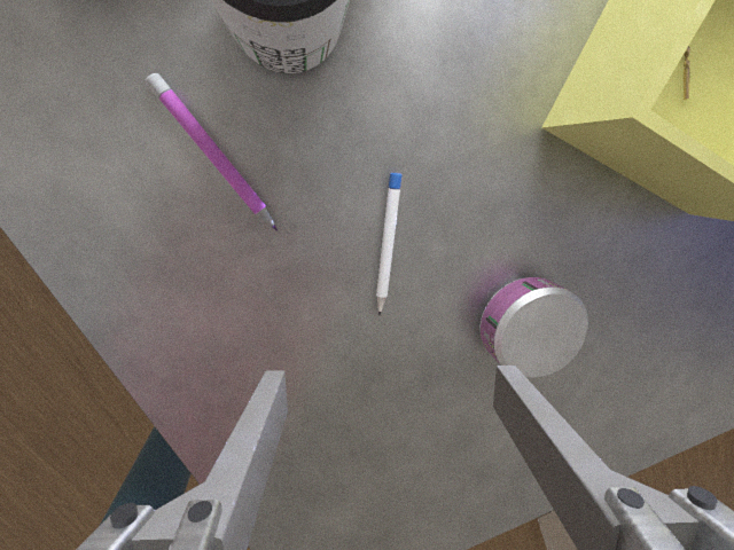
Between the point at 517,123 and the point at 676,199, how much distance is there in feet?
0.52

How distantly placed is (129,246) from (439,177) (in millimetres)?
236

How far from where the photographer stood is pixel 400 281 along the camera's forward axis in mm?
308

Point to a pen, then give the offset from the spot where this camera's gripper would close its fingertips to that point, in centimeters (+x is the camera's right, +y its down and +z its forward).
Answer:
[388,238], offset (0.8, -7.1, 14.9)

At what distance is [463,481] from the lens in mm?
391

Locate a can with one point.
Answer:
[533,325]

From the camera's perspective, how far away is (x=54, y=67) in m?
0.23

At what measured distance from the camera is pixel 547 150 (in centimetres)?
29.3

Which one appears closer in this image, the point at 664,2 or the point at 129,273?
the point at 664,2

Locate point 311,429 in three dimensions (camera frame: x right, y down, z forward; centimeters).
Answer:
(-5.1, 14.2, 33.9)

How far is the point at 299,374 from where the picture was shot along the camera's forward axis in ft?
1.05

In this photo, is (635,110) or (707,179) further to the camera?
(707,179)

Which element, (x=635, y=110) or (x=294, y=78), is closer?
(x=635, y=110)

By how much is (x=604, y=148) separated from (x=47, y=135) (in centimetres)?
38.2

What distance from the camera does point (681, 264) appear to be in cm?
34.8

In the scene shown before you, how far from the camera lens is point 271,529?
1.209 feet

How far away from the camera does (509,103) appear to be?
0.28 meters

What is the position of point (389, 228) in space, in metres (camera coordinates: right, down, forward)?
(0.017, -0.036, 0.283)

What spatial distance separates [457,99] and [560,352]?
22.3cm
